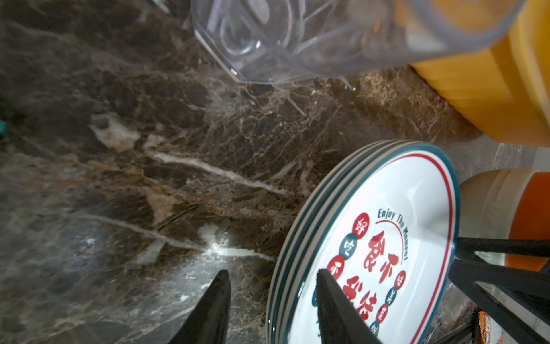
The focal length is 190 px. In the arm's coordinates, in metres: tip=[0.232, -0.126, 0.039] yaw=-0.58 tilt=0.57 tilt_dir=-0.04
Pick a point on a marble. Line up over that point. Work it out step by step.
Marble: pixel (163, 166)
Spot straight below the gripper: (244, 248)
Error right in the image: about -0.040 m
Error up in the image: about 0.052 m
Image right, in the arm's axes = (cos(yaw), sin(yaw)) = (cos(-0.58), sin(-0.58)) = (0.836, -0.548)
Image up, in the arm's axes = (-sin(yaw), cos(yaw)) = (0.548, 0.836)
Move = error right * image right + error up * image up = -0.040 * (0.836, -0.548) + 0.052 * (0.548, 0.836) = (-0.005, 0.065) m
Goal = tip + move = (0.232, -0.126) + (-0.005, 0.065) = (0.227, -0.061) m
Length of the move = sqrt((-0.005)^2 + 0.065^2) = 0.065 m
Lined up before the move (within 0.02 m)? 0.065 >= 0.02, so no
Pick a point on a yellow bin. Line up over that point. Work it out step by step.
Yellow bin: pixel (493, 82)
Spot straight below the gripper: (244, 248)
Error right in the image: about 0.185 m
Error up in the image: about 0.103 m
Image right, in the arm's axes = (cos(yaw), sin(yaw)) = (cos(-0.58), sin(-0.58)) = (0.836, -0.548)
Image up, in the arm's axes = (-sin(yaw), cos(yaw)) = (0.548, 0.836)
Move = error right * image right + error up * image up = 0.185 * (0.836, -0.548) + 0.103 * (0.548, 0.836) = (0.211, -0.015) m
Goal = tip + move = (0.232, -0.126) + (0.211, -0.015) = (0.443, -0.141) m
Length of the move = sqrt(0.211^2 + (-0.015)^2) = 0.212 m
Lined up before the move (within 0.02 m)? 0.212 >= 0.02, so no
